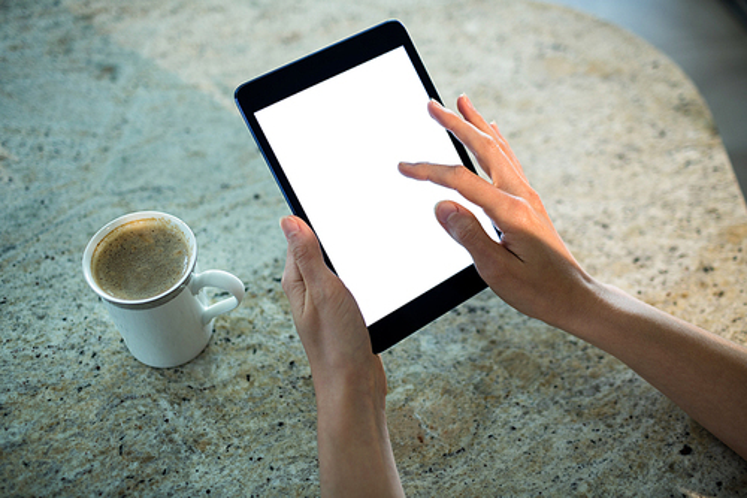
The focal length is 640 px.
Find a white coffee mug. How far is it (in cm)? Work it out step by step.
Position in the image: (166, 310)
Edges: (108, 223), (200, 352)
Size in pixels = √((200 - 108)² + (352 - 223)²) = 158 px
Physical size ≈ 10.4 cm
Distance from the camera = focal length × physical size / size in pixels = 640 × 10.4 / 158 = 42.1 cm
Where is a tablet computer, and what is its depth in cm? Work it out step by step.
Position in the image: (360, 177)
Edges: (318, 51), (426, 323)
Size in pixels = √((426 - 318)² + (323 - 51)²) = 293 px
Physical size ≈ 20.2 cm
Distance from the camera = focal length × physical size / size in pixels = 640 × 20.2 / 293 = 44.1 cm
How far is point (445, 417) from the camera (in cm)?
45.3
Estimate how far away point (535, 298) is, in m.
0.44
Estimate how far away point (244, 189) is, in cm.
58.7
